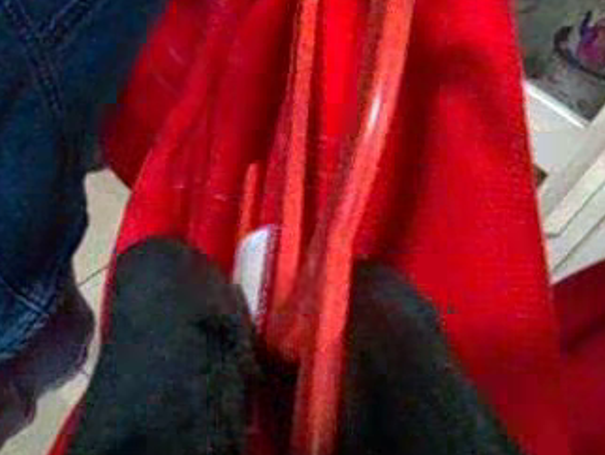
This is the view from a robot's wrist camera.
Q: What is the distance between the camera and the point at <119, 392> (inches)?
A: The depth is 2.6 inches.
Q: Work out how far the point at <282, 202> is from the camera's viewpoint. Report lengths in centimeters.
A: Somewhere near 9.2 centimeters.
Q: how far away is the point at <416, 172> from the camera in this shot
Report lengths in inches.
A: Close to 4.0 inches.
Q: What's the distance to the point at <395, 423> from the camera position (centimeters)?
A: About 6.6 centimeters.
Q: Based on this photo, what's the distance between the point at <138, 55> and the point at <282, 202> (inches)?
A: 9.8 inches
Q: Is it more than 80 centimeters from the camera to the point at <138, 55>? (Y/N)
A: N
